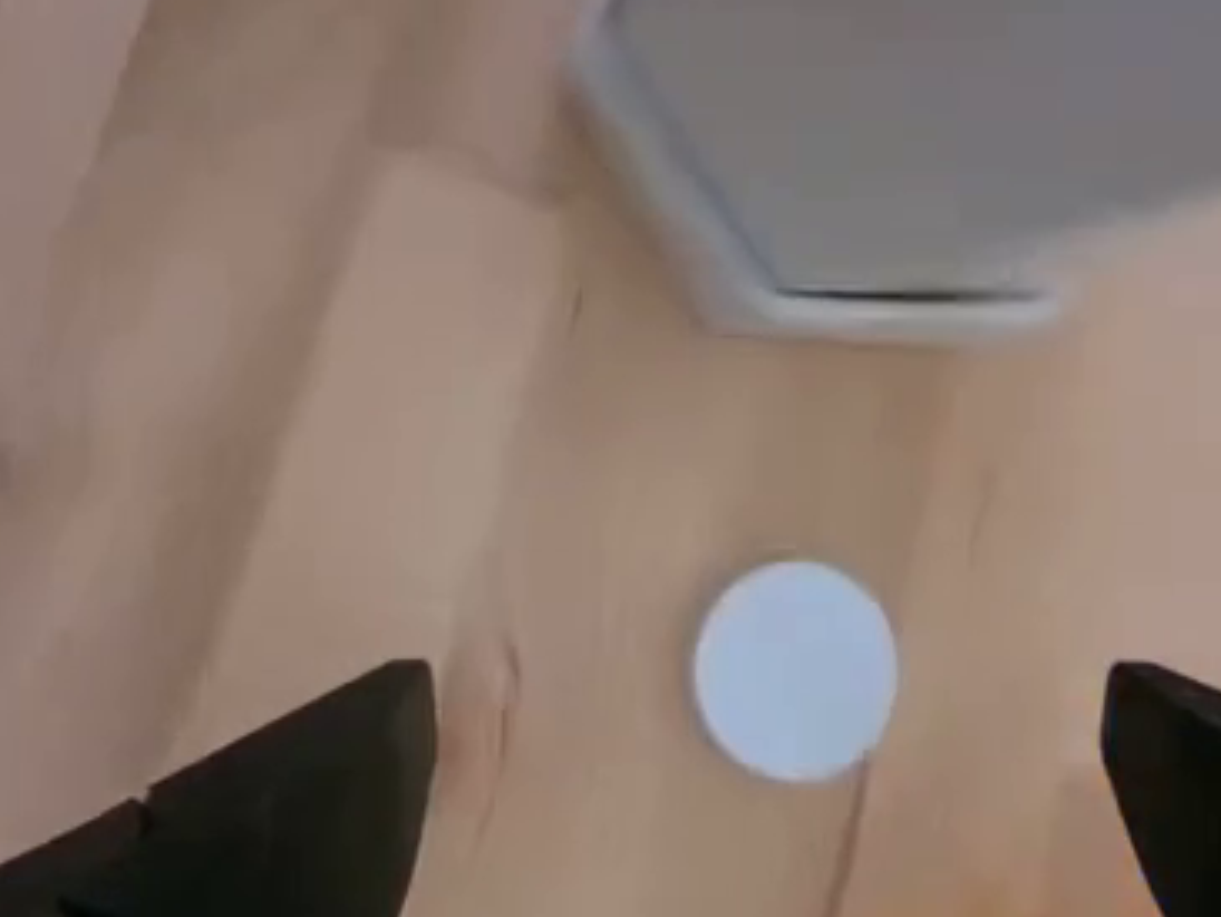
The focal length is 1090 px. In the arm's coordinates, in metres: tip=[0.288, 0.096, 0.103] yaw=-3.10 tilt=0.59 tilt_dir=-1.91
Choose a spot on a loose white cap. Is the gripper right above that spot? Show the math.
Loose white cap: pixel (794, 671)
Going straight down, the gripper lands at: (597, 711)
Gap right in the image ≈ 0.041 m
Gap up in the image ≈ 0.008 m
Image right, in the arm's axes = (cos(yaw), sin(yaw)) = (cos(-3.10), sin(-3.10)) = (-0.999, -0.042)
Image up, in the arm's axes = (-sin(yaw), cos(yaw)) = (0.042, -0.999)
Move = gap right · image right + gap up · image up = 0.041 · (-0.999, -0.042) + 0.008 · (0.042, -0.999) = (-0.041, -0.010) m
Goal = tip + move = (0.288, 0.096) + (-0.041, -0.010) = (0.247, 0.086) m
Distance to move = √((-0.041)² + (-0.010)²) = 0.042 m
Lined up (within 0.02 m)? 0.042 ≥ 0.02, so no
